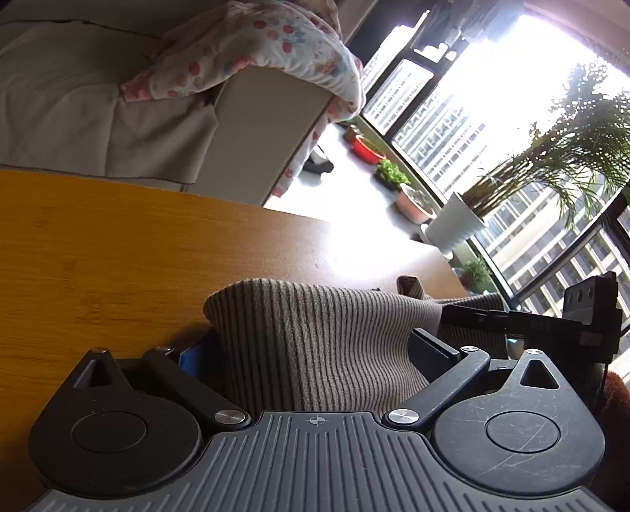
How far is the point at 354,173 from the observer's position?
7.191ft

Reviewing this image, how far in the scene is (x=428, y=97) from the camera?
7.918ft

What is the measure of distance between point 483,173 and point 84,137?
210.5 centimetres

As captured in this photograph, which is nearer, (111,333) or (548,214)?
(111,333)

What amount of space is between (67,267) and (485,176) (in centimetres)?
205.4

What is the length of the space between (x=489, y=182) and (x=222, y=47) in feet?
5.826

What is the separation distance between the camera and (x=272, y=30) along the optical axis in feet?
1.334

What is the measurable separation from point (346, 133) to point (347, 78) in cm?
245.2

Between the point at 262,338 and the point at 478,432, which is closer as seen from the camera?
the point at 478,432

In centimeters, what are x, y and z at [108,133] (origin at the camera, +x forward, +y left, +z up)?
(43.5, 40.5, 24.9)

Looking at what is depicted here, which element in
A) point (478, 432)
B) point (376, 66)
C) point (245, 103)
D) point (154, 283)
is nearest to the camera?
point (478, 432)

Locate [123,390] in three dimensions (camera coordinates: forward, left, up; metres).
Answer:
(0.062, 0.052, -0.035)

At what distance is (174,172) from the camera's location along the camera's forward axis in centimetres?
56.4

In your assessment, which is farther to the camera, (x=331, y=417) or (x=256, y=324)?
(x=256, y=324)

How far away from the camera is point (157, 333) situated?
139mm

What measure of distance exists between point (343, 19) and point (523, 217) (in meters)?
1.797

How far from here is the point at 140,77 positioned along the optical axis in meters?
0.404

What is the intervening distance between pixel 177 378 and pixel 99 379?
0.032 metres

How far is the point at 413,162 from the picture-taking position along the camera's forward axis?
2591 millimetres

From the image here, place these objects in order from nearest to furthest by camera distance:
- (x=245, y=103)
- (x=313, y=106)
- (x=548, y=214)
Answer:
(x=245, y=103) → (x=313, y=106) → (x=548, y=214)

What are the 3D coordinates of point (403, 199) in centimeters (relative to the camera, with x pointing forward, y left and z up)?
(214.4, -66.5, 46.0)

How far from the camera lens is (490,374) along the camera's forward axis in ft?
0.271

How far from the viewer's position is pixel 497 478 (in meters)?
0.036
